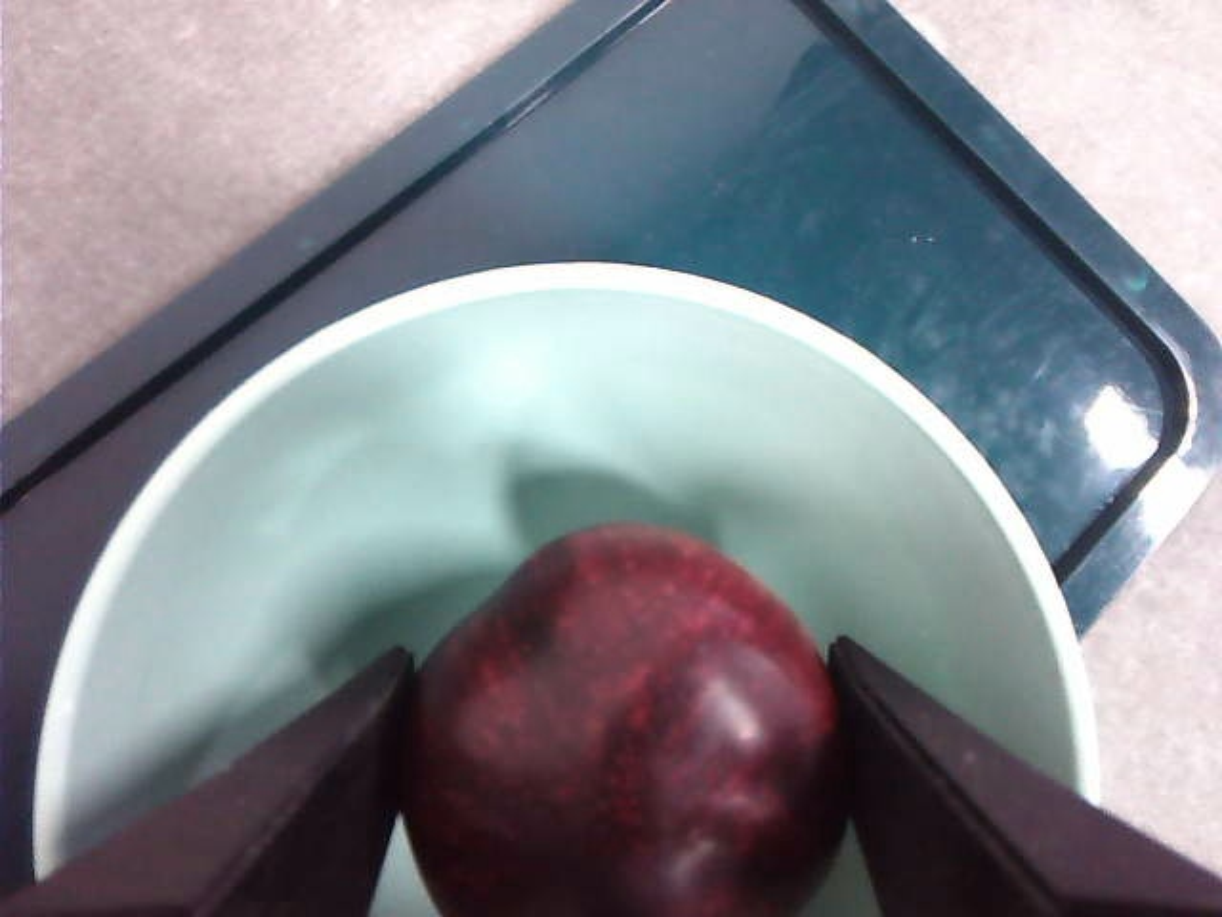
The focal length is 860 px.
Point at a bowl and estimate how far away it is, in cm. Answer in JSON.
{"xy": [493, 411], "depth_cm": 13.7}
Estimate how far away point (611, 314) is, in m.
0.120
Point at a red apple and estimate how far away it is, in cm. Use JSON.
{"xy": [625, 744], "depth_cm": 9.2}
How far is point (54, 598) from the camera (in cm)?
14.8
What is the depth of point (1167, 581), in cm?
18.1
